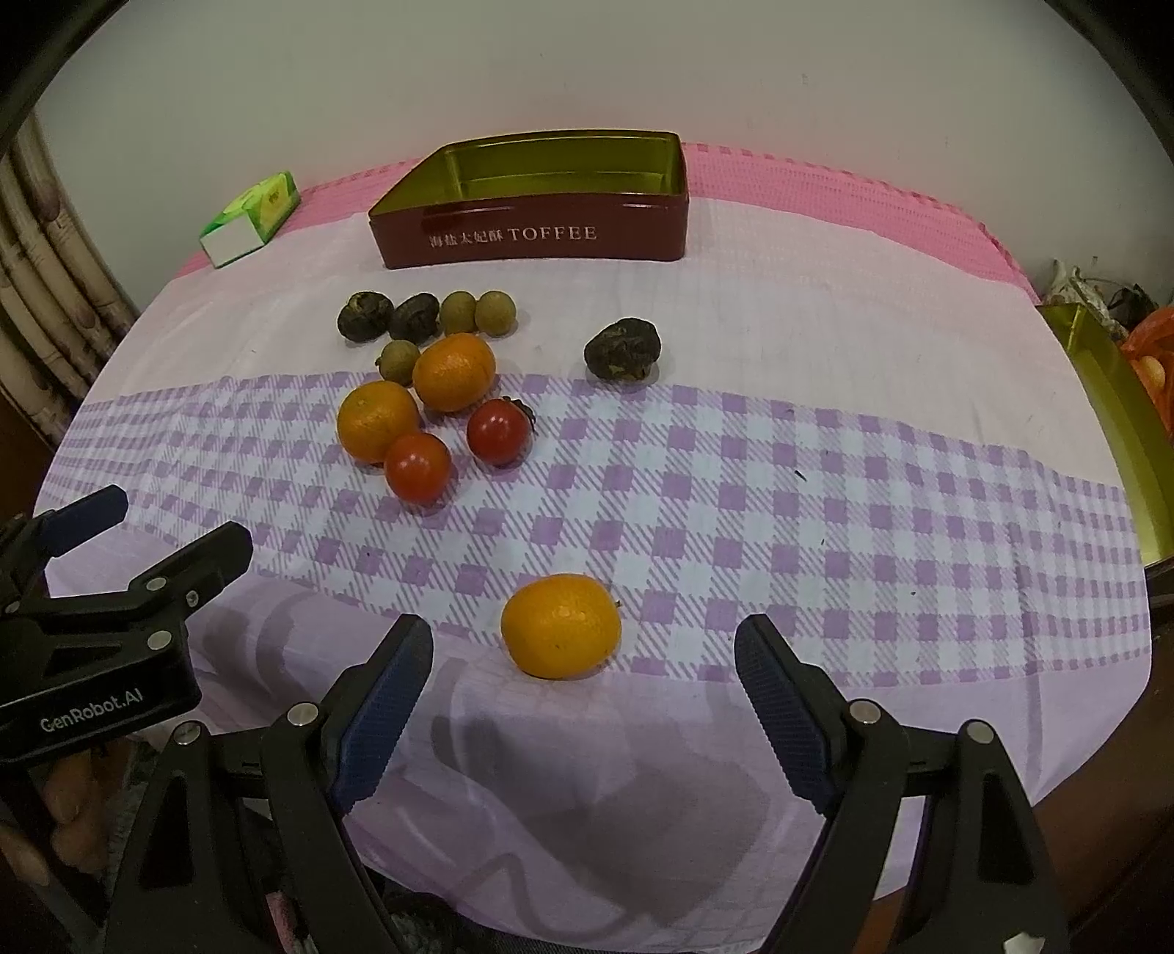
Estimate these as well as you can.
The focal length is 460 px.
The red fruit near (499,428) is approximately 2.8 cm in width.
The orange near (454,372) lies at a distance from the lilac checked cloth near (902,555) of about 23.2 cm.
The lilac checked cloth near (902,555) has a depth from the camera of 17.9 cm.
The camera sees the red fruit near (499,428) at a depth of 19.5 cm.
